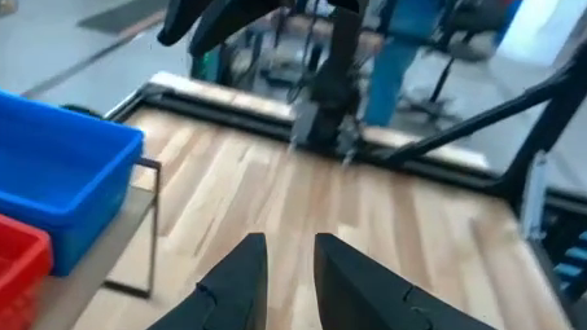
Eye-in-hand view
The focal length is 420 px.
Question: What is the direct line distance between the point at 217,172 and the point at 258,295?
[A] 62 cm [B] 20 cm [C] 36 cm [D] 12 cm
Answer: A

Question: Is the distance from the camera to the point at 109,220 smaller than the distance from the camera to the point at 0,0?
[A] No [B] Yes
Answer: B

Question: Determine the additional camera distance of the point at 281,166 over the point at 258,295.
[A] 108 cm [B] 68 cm [C] 174 cm
Answer: B

Question: Tell me the distance from the viewpoint to the point at 217,172.
[A] 69 cm [B] 120 cm
Answer: A

Question: Where along the depth axis is the point at 563,67, counting from the camera?
[A] 44 cm [B] 72 cm
Answer: B

Question: Could you tell me how far apart the point at 109,220 and the point at 0,0 really are?
[A] 683 cm [B] 417 cm
Answer: B

Question: Under 40 cm from the camera, the point at 531,131?
[A] No [B] Yes
Answer: A

Question: Taking depth into account, what's the distance between the point at 531,131 and the point at 281,166?
[A] 20 cm [B] 44 cm
Answer: B

